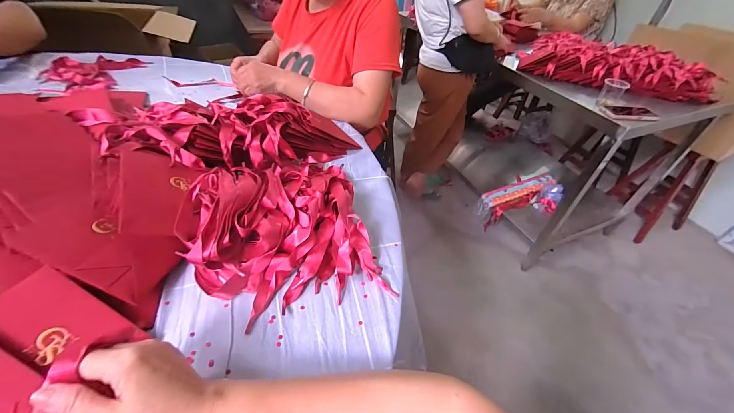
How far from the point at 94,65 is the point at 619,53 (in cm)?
170.7

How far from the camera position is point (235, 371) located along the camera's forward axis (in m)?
0.33

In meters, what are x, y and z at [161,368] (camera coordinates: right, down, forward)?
(-0.161, 0.127, 0.242)

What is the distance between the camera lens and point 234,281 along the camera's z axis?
39.3 cm

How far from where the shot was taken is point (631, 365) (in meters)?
1.22

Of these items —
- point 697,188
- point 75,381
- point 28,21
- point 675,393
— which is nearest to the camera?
point 75,381

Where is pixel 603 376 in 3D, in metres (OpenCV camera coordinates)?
(0.903, 0.649, 1.175)

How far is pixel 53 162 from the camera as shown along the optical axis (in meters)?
0.40

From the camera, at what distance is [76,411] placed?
0.696 ft

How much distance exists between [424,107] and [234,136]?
1114 mm

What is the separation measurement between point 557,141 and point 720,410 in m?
1.81

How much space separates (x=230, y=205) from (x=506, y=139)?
2.15 meters

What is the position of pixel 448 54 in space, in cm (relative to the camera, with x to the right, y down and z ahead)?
(33.2, -61.6, 125.1)

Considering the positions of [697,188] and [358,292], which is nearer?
[358,292]

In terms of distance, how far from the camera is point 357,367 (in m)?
0.34

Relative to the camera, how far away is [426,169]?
173.0 cm

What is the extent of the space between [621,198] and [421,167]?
1.16 m

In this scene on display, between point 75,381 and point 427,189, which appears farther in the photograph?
point 427,189

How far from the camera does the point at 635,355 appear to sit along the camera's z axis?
1.26m

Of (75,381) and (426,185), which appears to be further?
(426,185)

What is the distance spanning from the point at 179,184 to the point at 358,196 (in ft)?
0.92

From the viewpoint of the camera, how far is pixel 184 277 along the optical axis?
0.40 meters

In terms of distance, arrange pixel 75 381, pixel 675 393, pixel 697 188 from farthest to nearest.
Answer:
pixel 697 188
pixel 675 393
pixel 75 381
